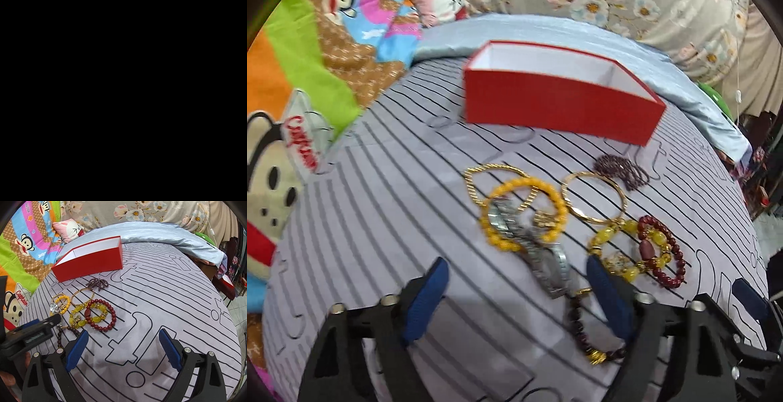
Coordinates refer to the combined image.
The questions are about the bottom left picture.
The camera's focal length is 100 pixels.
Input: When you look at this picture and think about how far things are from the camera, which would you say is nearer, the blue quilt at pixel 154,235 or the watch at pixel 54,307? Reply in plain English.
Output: The nearer one is the watch.
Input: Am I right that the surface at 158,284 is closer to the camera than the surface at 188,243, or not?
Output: Yes.
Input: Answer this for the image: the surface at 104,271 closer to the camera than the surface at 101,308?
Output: No.
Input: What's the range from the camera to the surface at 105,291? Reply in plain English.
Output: Looks like 20.7cm.
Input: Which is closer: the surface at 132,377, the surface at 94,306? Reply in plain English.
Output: Closer: the surface at 132,377
